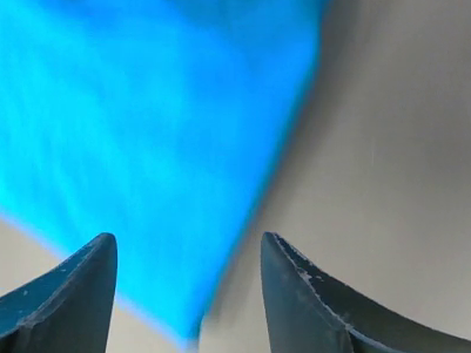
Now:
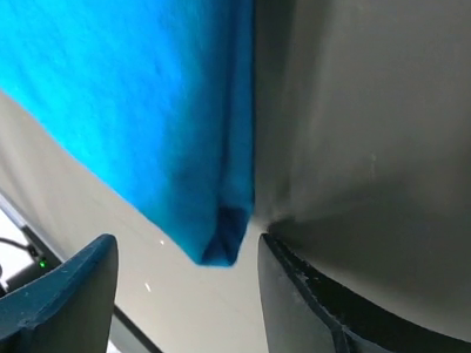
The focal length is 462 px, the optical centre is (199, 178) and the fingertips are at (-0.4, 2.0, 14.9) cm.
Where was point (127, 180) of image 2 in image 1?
[137, 281]
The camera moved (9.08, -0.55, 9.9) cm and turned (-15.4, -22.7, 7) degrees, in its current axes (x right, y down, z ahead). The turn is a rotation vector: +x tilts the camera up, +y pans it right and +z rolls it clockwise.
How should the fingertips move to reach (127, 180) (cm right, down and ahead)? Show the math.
Same point in image 1: (137, 281)
Lens distortion: small
With the camera's turn undone = (137, 281) rotated by (15.4, 22.7, -7) degrees = (329, 150)
Disparity in x = 329 - 127 = 202 px
Pixels from centre = 329 - 199 = 130 px
Depth = (focal length * move right - pixels from centre * move ahead) / disparity = (462 * 9.08 - 130 * 9.9) / 202 = (4194.96 - 1287) / 202 = 2907.96 / 202 = 14.4 cm
Right of the camera = (x - centre x) * depth / focal length = (127 - 199) * 14.4 / 462 = -2.2 cm
Down from the camera = (y - centre y) * depth / focal length = (180 - 178) * 14.4 / 462 = 0.1 cm
Offset = (right, down, depth) - fingertips = (-2.2, 0.1, 14.4) - (-0.4, 2.0, 14.9) = (-1.8, -1.9, -0.5) cm
Would closing now pinch that exact spot? maybe
